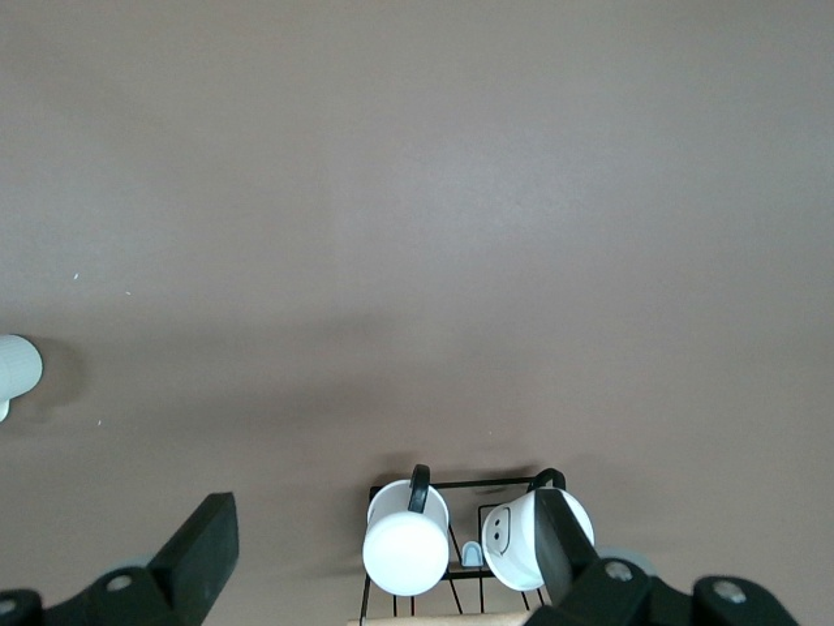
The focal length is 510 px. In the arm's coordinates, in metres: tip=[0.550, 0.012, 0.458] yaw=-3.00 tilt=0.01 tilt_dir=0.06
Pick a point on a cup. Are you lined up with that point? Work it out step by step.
Cup: at (407, 535)
Spot straight below the gripper: (409, 320)
Gap right in the picture ≈ -0.003 m
Gap up in the picture ≈ -0.194 m
Picture right, in the arm's axes = (cos(yaw), sin(yaw)) = (cos(-3.00), sin(-3.00)) = (-0.990, -0.141)
Picture up, in the arm's axes = (-sin(yaw), cos(yaw)) = (0.141, -0.990)
Move = gap right * picture right + gap up * picture up = -0.003 * (-0.990, -0.141) + (-0.194) * (0.141, -0.990) = (-0.024, 0.192) m
Goal = tip + move = (0.550, 0.012) + (-0.024, 0.192) = (0.526, 0.204) m
Distance to move = sqrt((-0.024)^2 + 0.192^2) = 0.193 m
Lined up (within 0.02 m)? 0.193 >= 0.02, so no
